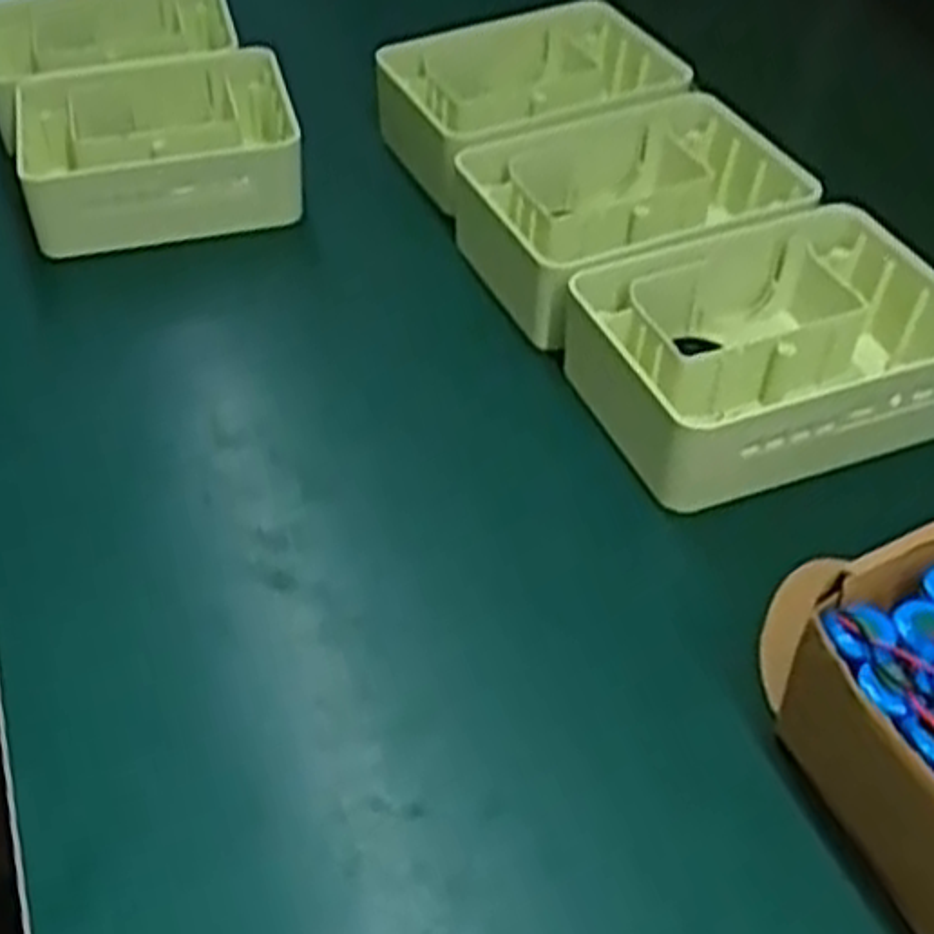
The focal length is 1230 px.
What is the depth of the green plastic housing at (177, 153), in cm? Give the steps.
Opposite edges: (15, 172), (300, 130)
Real size ≈ 15.1 cm
Size in pixels = sqrt((300 - 15)^2 + (172 - 130)^2) = 288 px
Distance from the camera = focal length * real size / size in pixels = 1230 * 15.1 / 288 = 64.5 cm
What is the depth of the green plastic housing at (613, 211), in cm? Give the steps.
Opposite edges: (472, 269), (741, 117)
Real size ≈ 14.6 cm
Size in pixels = sqrt((741 - 472)^2 + (269 - 117)^2) = 309 px
Distance from the camera = focal length * real size / size in pixels = 1230 * 14.6 / 309 = 58.1 cm
